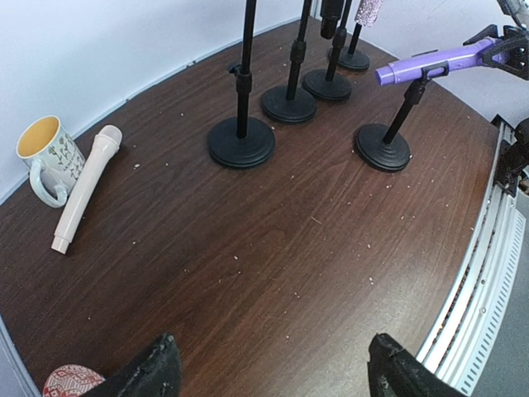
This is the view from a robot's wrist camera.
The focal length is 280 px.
Trimming the image from the bottom edge upward, which of the microphone near (335, 14) or the mug near (48, 150) stays visible longer?
the microphone
Suppose the mug near (48, 150) and the microphone near (335, 14) swapped spots. In the image, which side of the microphone near (335, 14) would the mug near (48, 150) then be on: left or right?
right
If a robot wrongly reported which side of the microphone near (335, 14) the mug near (48, 150) is on, what did it report, left or right?
right
